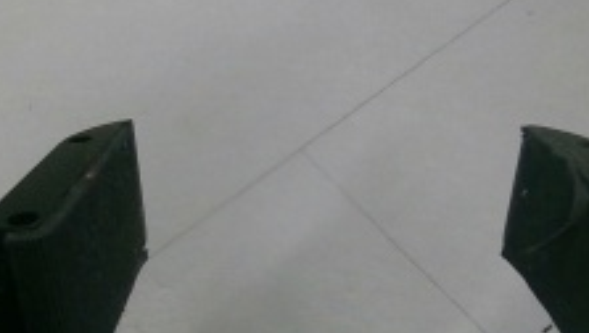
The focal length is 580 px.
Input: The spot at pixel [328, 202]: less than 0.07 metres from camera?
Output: No
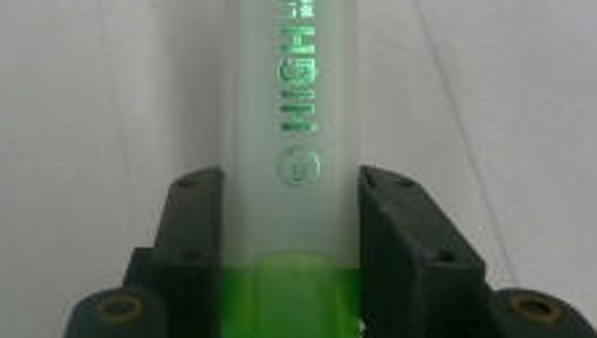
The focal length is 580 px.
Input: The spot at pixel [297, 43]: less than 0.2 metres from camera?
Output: Yes
